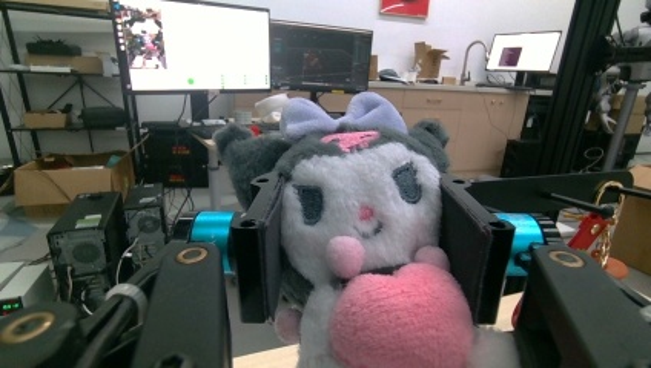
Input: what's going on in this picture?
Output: a robot gripper is holding a plush character up close, with monitors, shelves and cardboard boxes in a workshop-like room behind it.
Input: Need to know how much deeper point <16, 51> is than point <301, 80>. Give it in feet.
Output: Point <16, 51> is 1.9 feet farther back.
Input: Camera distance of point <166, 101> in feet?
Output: It's roughly 8.4 feet from the lens.
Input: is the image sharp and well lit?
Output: it's fairly bright and clear enough, though a bit soft and grainy.
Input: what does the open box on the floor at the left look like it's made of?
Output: it looks like brown cardboard.
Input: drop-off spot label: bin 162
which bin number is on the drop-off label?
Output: bin 162
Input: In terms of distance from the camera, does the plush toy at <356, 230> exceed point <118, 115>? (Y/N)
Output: N
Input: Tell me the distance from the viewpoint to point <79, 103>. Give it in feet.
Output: Roughly 8.1 feet from the viewpoint.
